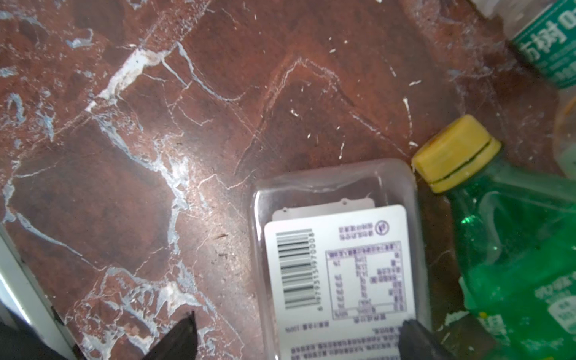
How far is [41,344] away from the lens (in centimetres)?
15.1

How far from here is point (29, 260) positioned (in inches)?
6.05

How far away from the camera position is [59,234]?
0.495 feet

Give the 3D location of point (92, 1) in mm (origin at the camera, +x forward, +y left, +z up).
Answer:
(143, 105, 90)

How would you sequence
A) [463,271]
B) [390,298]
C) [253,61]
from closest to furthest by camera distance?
[390,298]
[463,271]
[253,61]

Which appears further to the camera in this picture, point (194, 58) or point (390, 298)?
point (194, 58)

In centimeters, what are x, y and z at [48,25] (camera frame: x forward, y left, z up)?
(14.6, 13.1, 7.9)

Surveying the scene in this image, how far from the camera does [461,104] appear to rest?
0.125 meters

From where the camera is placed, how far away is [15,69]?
149 millimetres

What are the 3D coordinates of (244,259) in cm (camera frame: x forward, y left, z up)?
(14.0, 2.3, -4.1)

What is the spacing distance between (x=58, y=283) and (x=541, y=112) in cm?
27.3

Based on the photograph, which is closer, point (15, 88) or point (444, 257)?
point (444, 257)

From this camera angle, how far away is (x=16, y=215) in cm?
15.3

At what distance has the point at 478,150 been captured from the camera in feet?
0.319

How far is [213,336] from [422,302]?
112 millimetres

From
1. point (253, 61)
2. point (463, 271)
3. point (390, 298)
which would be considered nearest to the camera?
point (390, 298)

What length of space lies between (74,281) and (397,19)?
0.727 ft

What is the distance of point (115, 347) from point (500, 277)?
0.201 metres

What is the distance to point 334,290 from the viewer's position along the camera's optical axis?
0.307 ft

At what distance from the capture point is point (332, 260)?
93 millimetres

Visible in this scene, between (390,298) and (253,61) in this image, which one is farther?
(253,61)

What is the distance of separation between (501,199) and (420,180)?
35 millimetres

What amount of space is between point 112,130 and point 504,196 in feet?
0.625
